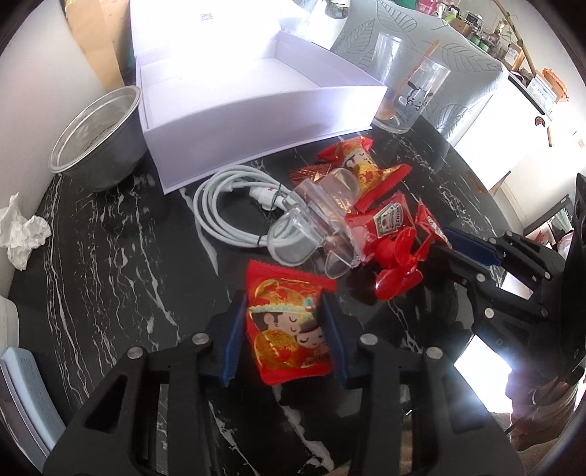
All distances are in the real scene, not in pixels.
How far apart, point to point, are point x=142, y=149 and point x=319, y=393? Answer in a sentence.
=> That's roughly 21.4 cm.
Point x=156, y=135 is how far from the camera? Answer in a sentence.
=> It's about 10.9 cm away.
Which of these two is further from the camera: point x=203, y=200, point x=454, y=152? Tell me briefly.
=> Point x=454, y=152, I'd say.
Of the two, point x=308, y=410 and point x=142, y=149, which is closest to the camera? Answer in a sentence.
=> The nearer one is point x=308, y=410.
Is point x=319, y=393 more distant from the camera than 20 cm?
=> No.
